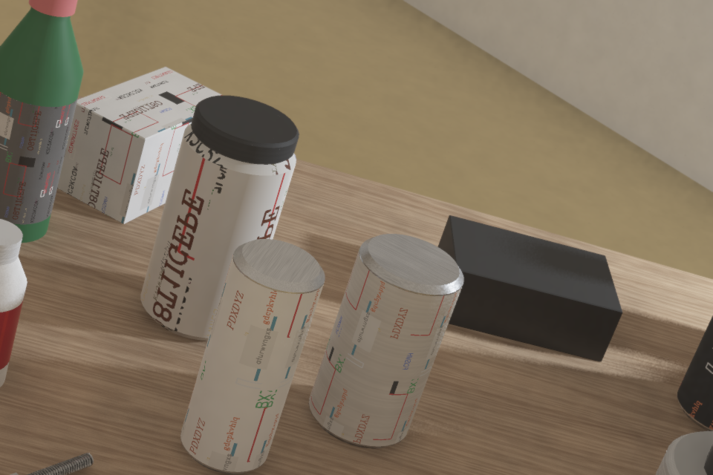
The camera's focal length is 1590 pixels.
**Question:** What's the length of the vector from the can @ 251,355 to pixel 504,40? Give it in mm. Just the number.
**Answer:** 3287

**Question:** What's the length of the vector from pixel 526,215 to the box @ 129,142? Give it in mm. Just the number.
**Answer:** 2258

**Question:** What's the length of the vector from pixel 697,400 to pixel 545,213? Give it in mm. Just the number.
**Answer:** 2241

